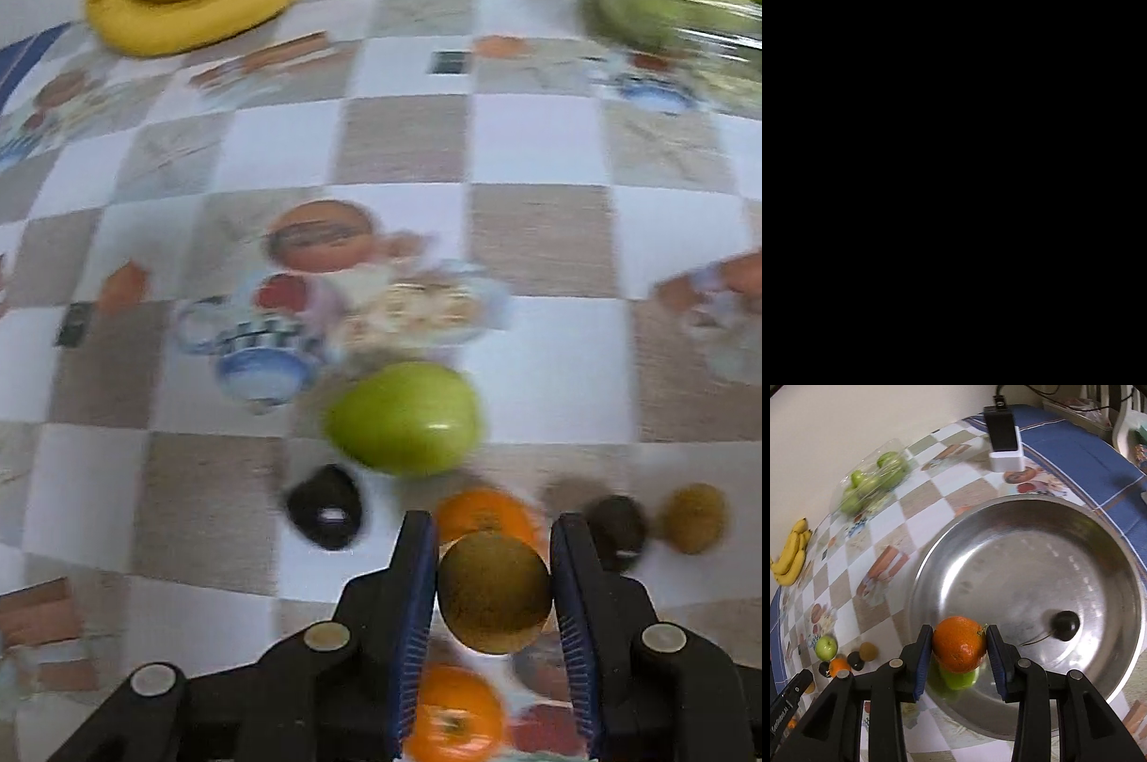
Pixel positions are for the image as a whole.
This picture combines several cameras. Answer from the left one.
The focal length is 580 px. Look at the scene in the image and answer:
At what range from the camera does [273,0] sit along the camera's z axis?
0.316 metres

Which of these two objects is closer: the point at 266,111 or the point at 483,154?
the point at 483,154

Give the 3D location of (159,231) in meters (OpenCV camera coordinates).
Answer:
(-0.114, -0.074, 0.272)

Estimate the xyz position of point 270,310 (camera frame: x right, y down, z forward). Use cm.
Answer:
(-4.8, -3.0, 24.2)

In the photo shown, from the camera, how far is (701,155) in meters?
0.238

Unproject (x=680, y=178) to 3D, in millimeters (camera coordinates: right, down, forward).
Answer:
(138, -97, 234)

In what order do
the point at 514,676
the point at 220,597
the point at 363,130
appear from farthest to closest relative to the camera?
the point at 363,130 > the point at 220,597 > the point at 514,676

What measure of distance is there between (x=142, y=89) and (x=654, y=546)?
389 millimetres

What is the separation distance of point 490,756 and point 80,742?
0.452 ft

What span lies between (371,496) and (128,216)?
0.652ft

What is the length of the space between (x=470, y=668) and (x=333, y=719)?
0.423 ft

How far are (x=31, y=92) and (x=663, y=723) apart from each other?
0.524 m

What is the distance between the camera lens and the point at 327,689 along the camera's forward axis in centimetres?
7.1

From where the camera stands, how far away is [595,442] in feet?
0.653

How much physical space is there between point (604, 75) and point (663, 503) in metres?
0.228

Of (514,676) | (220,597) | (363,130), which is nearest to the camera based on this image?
(514,676)

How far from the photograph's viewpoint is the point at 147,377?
24.2 cm

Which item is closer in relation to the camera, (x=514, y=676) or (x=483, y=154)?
(x=514, y=676)

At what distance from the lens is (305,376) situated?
22.8 centimetres

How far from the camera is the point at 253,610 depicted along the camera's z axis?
7.79 inches

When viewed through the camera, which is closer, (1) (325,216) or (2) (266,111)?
(1) (325,216)

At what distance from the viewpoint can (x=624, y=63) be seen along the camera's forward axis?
10.60 inches

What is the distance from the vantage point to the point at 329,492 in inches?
7.42
